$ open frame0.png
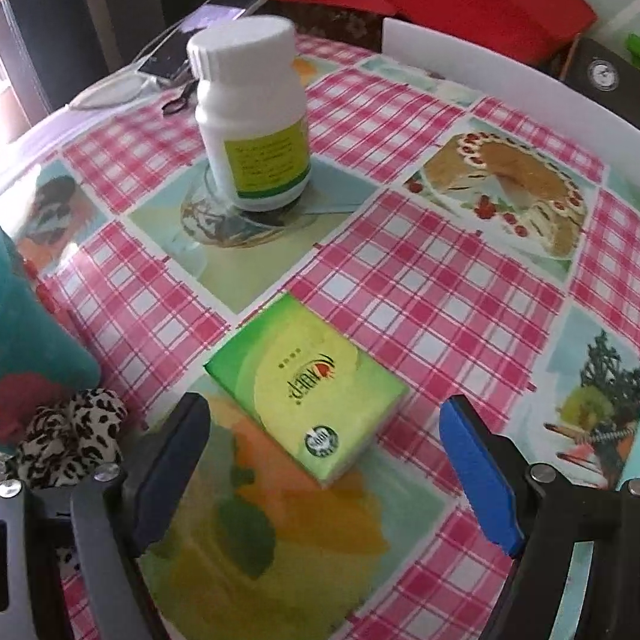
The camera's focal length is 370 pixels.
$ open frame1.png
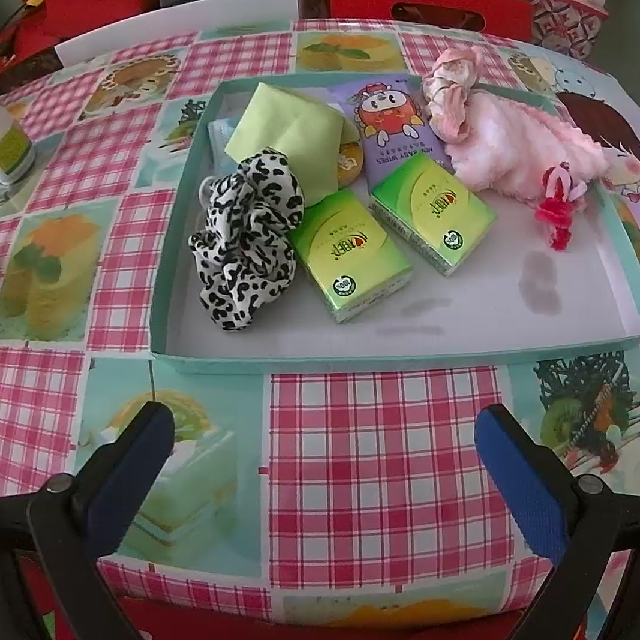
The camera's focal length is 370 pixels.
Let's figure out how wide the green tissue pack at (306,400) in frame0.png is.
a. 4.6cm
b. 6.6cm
a.
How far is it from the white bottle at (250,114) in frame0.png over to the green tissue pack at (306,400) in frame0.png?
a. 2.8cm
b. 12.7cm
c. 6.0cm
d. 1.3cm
b.
